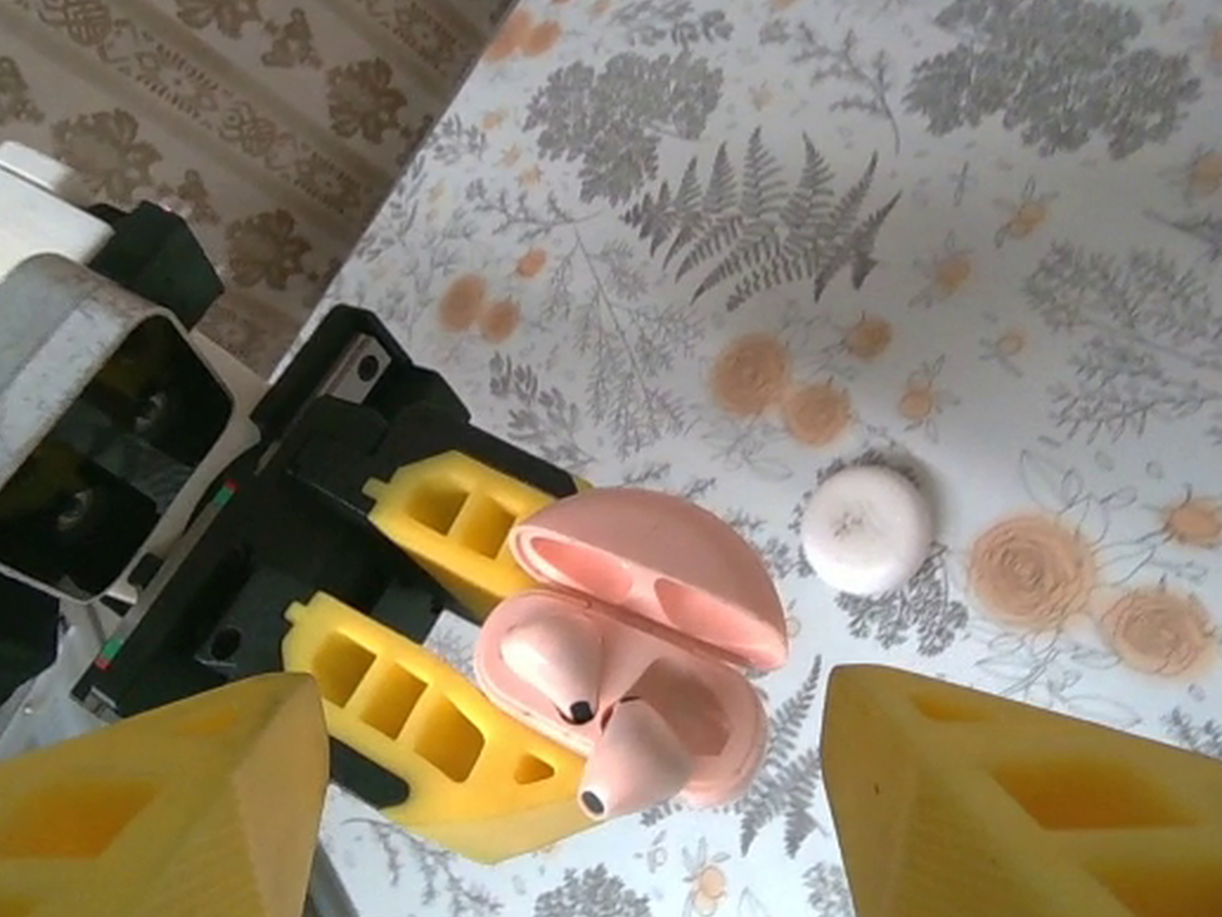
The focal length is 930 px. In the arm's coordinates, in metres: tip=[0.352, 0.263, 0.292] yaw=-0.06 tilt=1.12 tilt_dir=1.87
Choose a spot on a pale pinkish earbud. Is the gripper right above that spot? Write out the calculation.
Pale pinkish earbud: pixel (638, 768)
Going straight down, the gripper lands at: (1096, 854)
Error right in the image ≈ -0.016 m
Error up in the image ≈ 0.001 m
Image right, in the arm's axes = (cos(yaw), sin(yaw)) = (cos(-0.06), sin(-0.06)) = (0.998, -0.060)
Image up, in the arm's axes = (-sin(yaw), cos(yaw)) = (0.060, 0.998)
Move = error right × image right + error up × image up = -0.016 × (0.998, -0.060) + 0.001 × (0.060, 0.998) = (-0.016, 0.002) m
Target = tip + move = (0.352, 0.263) + (-0.016, 0.002) = (0.336, 0.265) m
Length of the move = √((-0.016)² + 0.002²) = 0.016 m
Lined up (within 0.02 m)? 0.016 < 0.02, so yes
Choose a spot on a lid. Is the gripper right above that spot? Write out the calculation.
Lid: pixel (633, 548)
Going straight down, the gripper lands at: (1096, 854)
Error right in the image ≈ -0.014 m
Error up in the image ≈ 0.032 m
Image right, in the arm's axes = (cos(yaw), sin(yaw)) = (cos(-0.06), sin(-0.06)) = (0.998, -0.060)
Image up, in the arm's axes = (-sin(yaw), cos(yaw)) = (0.060, 0.998)
Move = error right × image right + error up × image up = -0.014 × (0.998, -0.060) + 0.032 × (0.060, 0.998) = (-0.012, 0.033) m
Target = tip + move = (0.352, 0.263) + (-0.012, 0.033) = (0.340, 0.296) m
Length of the move = √((-0.012)² + 0.033²) = 0.035 m
Lined up (within 0.02 m)? 0.035 ≥ 0.02, so no
